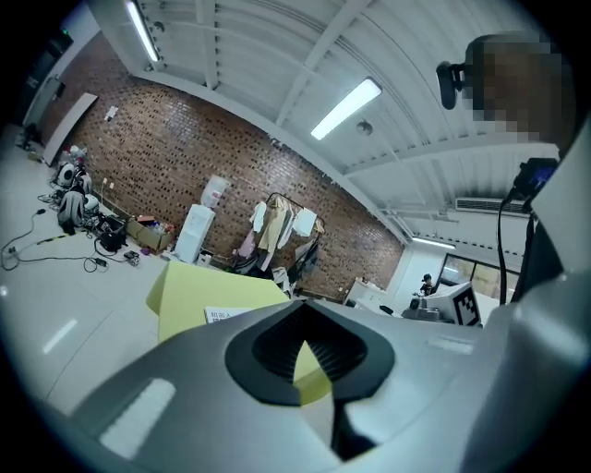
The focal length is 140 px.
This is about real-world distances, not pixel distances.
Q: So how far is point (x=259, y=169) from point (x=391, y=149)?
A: Roughly 2.05 meters.
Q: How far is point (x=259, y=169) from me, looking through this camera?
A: Depth: 2.19 meters.
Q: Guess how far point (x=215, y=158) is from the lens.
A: About 1.90 meters from the camera.
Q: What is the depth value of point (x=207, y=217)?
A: Close to 1.74 meters.
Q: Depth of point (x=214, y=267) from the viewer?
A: Around 2.09 meters.
